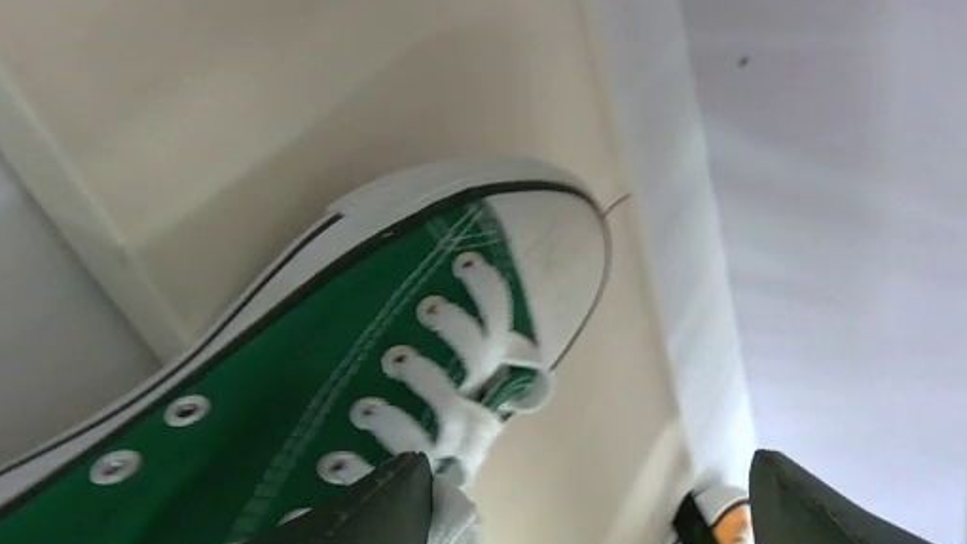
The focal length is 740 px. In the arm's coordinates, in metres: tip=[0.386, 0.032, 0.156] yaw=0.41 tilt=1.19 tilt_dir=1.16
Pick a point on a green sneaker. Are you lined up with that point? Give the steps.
Green sneaker: pixel (251, 433)
Going straight down, the gripper lands at: (377, 436)
Gap right in the image ~ -0.023 m
Gap up in the image ~ 0.003 m
Image right, in the arm's axes = (cos(yaw), sin(yaw)) = (cos(0.41), sin(0.41)) = (0.917, 0.399)
Image up, in the arm's axes = (-sin(yaw), cos(yaw)) = (-0.399, 0.917)
Move = gap right * image right + gap up * image up = -0.023 * (0.917, 0.399) + 0.003 * (-0.399, 0.917) = (-0.022, -0.006) m
Goal = tip + move = (0.386, 0.032) + (-0.022, -0.006) = (0.364, 0.026) m
Length of the move = sqrt((-0.022)**2 + (-0.006)**2) = 0.023 m
Lined up (within 0.02 m)? 0.023 >= 0.02, so no
